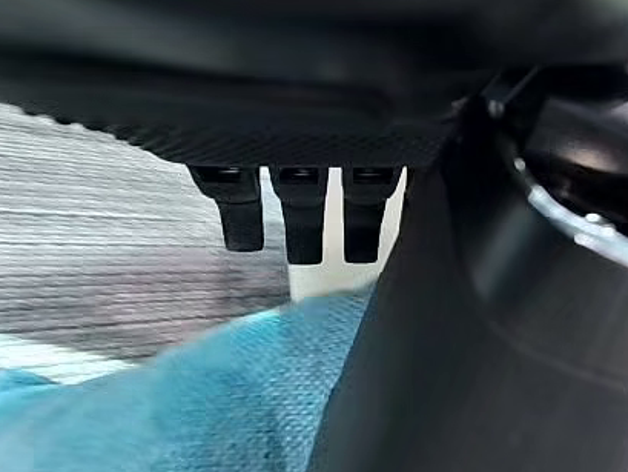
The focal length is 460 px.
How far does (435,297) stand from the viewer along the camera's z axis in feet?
0.257

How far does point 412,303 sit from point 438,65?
0.043 metres

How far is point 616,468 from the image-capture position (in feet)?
0.240

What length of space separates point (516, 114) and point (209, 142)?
0.165ft

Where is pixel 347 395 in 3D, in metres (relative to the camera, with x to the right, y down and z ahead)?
(0.008, 0.035, 0.103)

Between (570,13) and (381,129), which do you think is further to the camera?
(381,129)

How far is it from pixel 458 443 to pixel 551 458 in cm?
1.5

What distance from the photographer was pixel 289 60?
60 millimetres

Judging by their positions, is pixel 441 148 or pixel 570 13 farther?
pixel 441 148

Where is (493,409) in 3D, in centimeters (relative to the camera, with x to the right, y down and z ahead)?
(3.0, 2.9, 7.7)

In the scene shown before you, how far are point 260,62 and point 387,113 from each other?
1.9 cm

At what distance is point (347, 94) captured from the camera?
6.3 cm

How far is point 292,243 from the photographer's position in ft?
0.502

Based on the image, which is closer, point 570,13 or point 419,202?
point 570,13

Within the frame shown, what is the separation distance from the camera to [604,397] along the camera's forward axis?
0.217 feet

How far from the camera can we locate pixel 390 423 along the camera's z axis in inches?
3.59

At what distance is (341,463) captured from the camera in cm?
10.4

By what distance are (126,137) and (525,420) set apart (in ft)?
0.268

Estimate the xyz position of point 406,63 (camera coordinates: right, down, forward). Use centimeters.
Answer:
(1.2, -2.2, 5.8)

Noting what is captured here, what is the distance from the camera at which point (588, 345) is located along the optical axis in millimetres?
63
